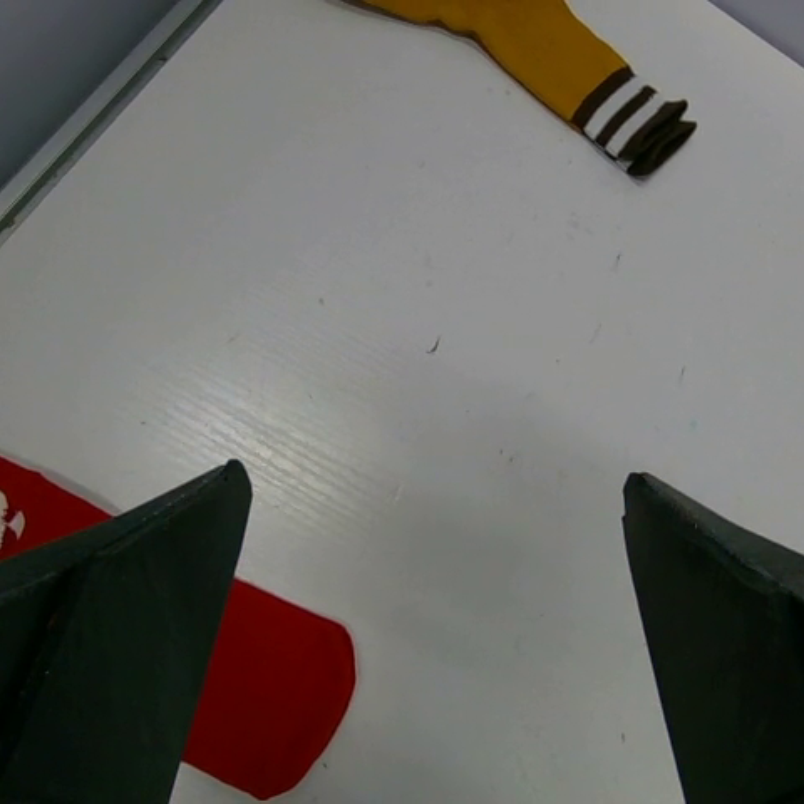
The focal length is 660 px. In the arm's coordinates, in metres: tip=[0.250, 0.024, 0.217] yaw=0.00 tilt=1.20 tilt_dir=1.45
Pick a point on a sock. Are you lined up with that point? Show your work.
Sock: at (278, 687)
Where the gripper would land if it went straight down: (329, 551)
Error right in the image ≈ -0.020 m
Error up in the image ≈ -0.065 m
Image right, in the arm's axes = (cos(yaw), sin(yaw)) = (cos(0.00), sin(0.00)) = (1.000, 0.000)
Image up, in the arm's axes = (-sin(yaw), cos(yaw)) = (0.000, 1.000)
Move = error right · image right + error up · image up = -0.020 · (1.000, 0.000) + (-0.065) · (0.000, 1.000) = (-0.020, -0.065) m
Target = tip + move = (0.250, 0.024) + (-0.020, -0.065) = (0.230, -0.041) m
Length of the move = √((-0.020)² + (-0.065)²) = 0.068 m
Lined up (within 0.02 m)? 0.068 ≥ 0.02, so no
